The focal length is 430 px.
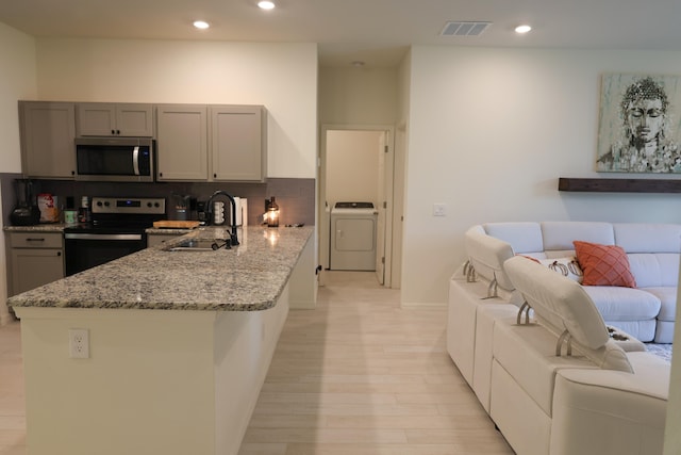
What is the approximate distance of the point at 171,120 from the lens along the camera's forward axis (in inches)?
160

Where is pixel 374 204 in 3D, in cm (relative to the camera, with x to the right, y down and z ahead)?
(56, -39, 711)

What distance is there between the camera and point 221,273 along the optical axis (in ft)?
6.82

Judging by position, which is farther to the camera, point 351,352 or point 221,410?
point 351,352

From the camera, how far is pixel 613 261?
357 centimetres

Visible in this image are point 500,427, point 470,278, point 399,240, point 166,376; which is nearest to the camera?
point 166,376

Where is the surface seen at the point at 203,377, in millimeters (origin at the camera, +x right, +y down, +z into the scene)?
(-526, 577, 1646)

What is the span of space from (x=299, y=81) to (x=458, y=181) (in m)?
1.92

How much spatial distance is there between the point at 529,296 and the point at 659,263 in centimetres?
252

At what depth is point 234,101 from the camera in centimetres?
434

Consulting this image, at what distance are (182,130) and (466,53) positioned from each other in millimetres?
2923

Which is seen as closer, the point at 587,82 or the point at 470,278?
the point at 470,278

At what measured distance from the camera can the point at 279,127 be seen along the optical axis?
172 inches

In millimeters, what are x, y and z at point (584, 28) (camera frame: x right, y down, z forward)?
(2142, -1745, 3754)

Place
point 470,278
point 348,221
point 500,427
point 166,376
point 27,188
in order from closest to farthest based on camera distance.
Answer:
1. point 166,376
2. point 500,427
3. point 470,278
4. point 27,188
5. point 348,221

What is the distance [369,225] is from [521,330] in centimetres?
444

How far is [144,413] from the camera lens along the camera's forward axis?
1.66 meters

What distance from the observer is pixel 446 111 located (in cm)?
439

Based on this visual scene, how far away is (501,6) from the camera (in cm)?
331

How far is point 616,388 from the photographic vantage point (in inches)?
62.9

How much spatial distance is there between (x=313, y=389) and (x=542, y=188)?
3180 mm

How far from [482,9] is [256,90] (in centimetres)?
221

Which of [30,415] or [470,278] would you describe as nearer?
[30,415]
